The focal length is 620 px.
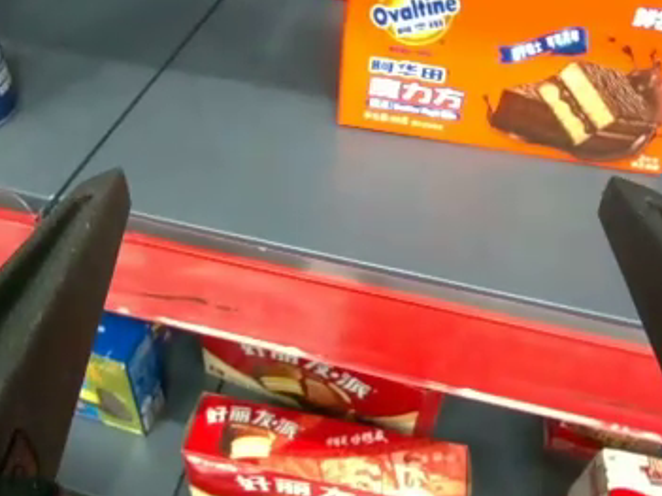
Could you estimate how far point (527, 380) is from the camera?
25.9 centimetres

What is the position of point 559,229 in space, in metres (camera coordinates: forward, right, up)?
(0.281, 0.104, 0.009)

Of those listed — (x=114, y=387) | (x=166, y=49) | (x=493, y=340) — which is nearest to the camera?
(x=493, y=340)

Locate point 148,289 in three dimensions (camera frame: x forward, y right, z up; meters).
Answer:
(0.283, -0.084, -0.019)

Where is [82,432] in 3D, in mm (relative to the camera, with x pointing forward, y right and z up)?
(609, -243, -180)

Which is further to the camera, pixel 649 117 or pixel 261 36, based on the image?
pixel 261 36

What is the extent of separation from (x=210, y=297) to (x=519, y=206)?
0.149m

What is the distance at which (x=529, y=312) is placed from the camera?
250 millimetres

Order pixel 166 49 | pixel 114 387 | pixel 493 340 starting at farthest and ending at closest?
1. pixel 114 387
2. pixel 166 49
3. pixel 493 340

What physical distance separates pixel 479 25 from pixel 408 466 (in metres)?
0.357

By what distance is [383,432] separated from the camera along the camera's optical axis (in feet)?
1.709

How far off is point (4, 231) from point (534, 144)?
0.853 feet

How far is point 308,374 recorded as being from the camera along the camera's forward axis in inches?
23.71

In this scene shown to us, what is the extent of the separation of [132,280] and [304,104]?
134mm

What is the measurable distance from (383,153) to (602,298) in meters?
0.123

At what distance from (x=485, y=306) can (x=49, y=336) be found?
0.640ft

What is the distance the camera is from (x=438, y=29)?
275 millimetres

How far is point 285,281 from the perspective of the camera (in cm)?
26.6

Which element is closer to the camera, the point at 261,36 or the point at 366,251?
the point at 366,251

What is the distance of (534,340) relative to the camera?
9.80 inches

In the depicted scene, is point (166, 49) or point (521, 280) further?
point (166, 49)

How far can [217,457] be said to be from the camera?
502mm

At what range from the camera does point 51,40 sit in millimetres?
377
